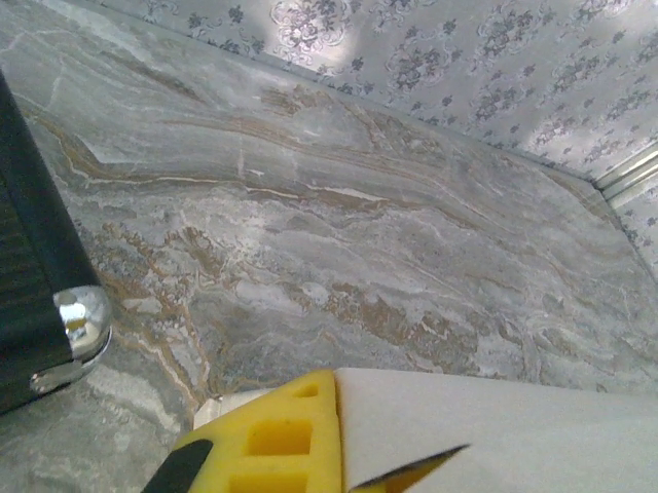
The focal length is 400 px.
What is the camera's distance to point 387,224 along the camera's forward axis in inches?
11.90

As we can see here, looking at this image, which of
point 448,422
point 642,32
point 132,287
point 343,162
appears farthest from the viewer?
point 642,32

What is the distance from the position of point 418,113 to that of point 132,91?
29.5 centimetres

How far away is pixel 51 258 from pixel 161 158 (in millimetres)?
130

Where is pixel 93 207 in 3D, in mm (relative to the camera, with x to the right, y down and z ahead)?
(-119, -19, 198)

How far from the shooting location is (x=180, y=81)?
27.1 centimetres

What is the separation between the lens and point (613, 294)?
43.3 cm

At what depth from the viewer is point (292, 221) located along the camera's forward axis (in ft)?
0.846

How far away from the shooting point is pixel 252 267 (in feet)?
0.743

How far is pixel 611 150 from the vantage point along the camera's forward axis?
567mm

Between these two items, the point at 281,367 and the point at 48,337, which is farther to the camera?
the point at 281,367

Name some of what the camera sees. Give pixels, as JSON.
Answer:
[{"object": "white sheet", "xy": [494, 431]}]

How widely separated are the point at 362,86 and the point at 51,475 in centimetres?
37.3

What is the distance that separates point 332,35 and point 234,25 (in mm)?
82

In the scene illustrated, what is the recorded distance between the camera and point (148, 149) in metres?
0.231

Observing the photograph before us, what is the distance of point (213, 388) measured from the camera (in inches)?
7.23

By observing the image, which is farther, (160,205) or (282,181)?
(282,181)

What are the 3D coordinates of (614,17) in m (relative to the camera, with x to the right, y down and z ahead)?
(0.266, -0.218, 0.379)
